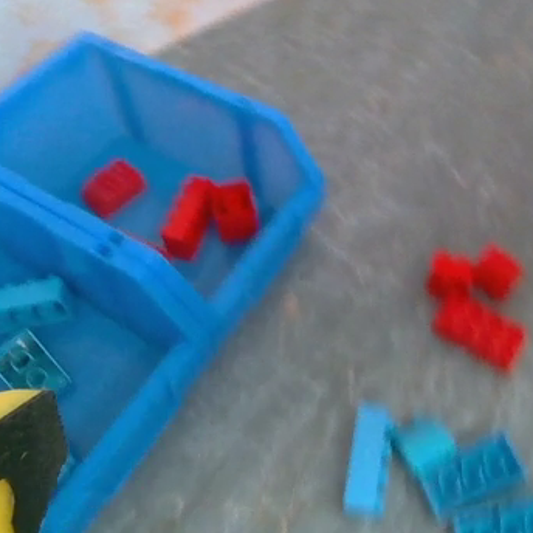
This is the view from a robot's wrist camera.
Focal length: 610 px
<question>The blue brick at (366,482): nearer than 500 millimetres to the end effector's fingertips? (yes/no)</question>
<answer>Yes.</answer>
